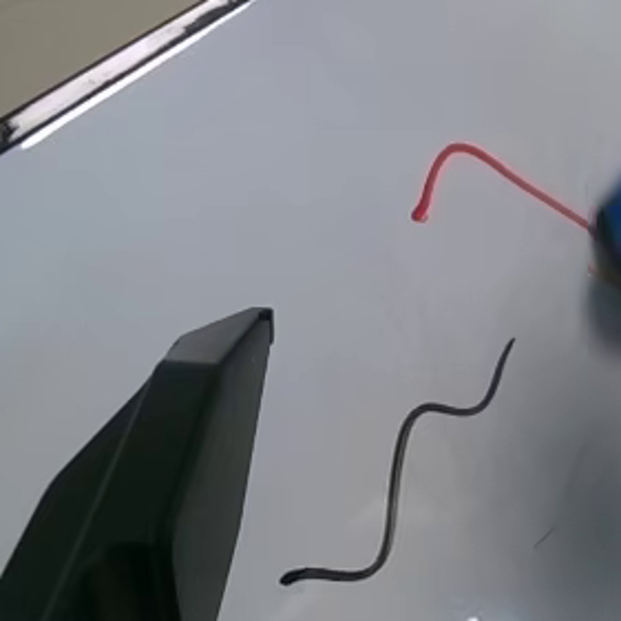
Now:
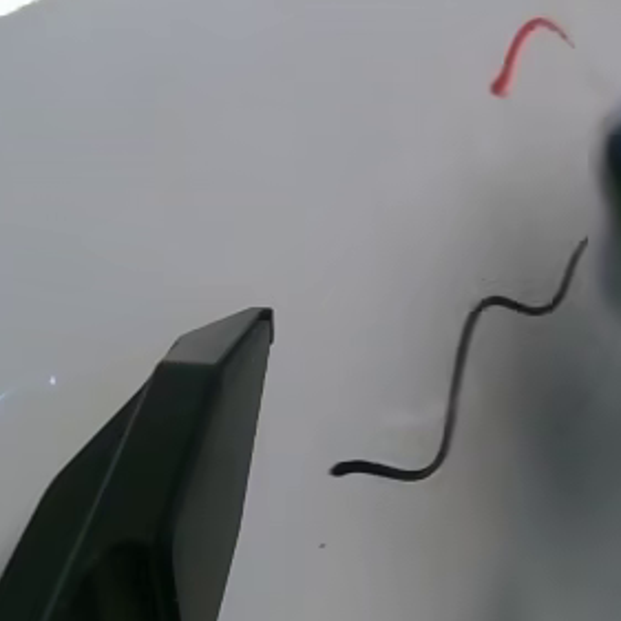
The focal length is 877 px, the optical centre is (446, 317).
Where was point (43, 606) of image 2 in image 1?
on the gripper
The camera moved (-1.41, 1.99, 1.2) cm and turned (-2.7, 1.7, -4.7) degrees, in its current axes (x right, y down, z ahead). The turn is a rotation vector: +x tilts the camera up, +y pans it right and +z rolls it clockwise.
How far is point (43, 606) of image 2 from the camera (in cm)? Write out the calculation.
Match in image 1: it moves with the camera, so can't triangulate
Depth by eye ≈ 7.1 cm
